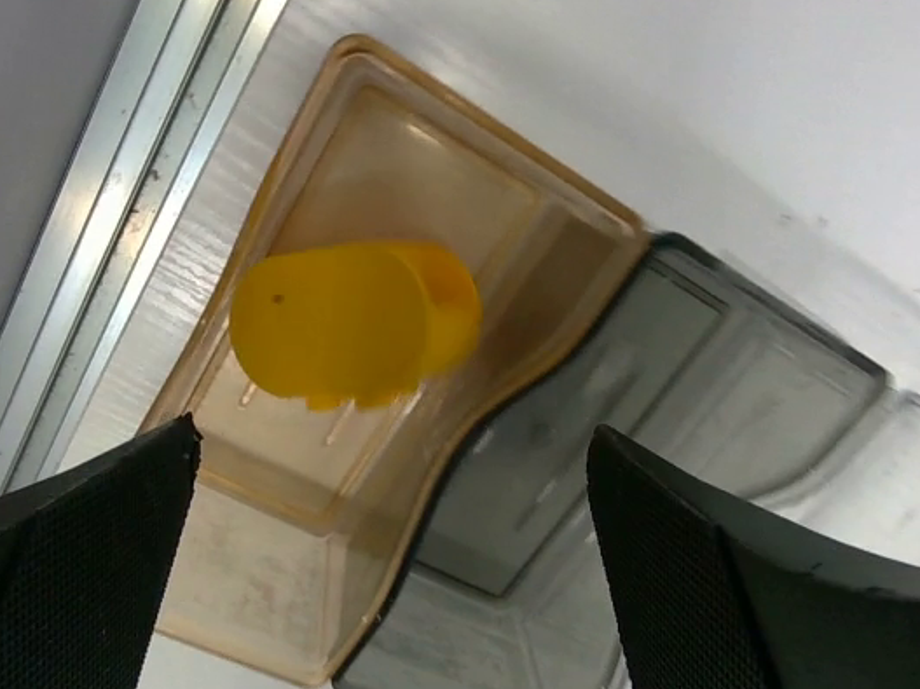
Seen from the wrist camera, the yellow rounded plastic brick at 344,323 is offset from the fingertips by 1.3 centimetres to the left.
In the gripper's forward direction, the gap from the tips to the yellow rounded plastic brick at 344,323 measures 3.9 centimetres.
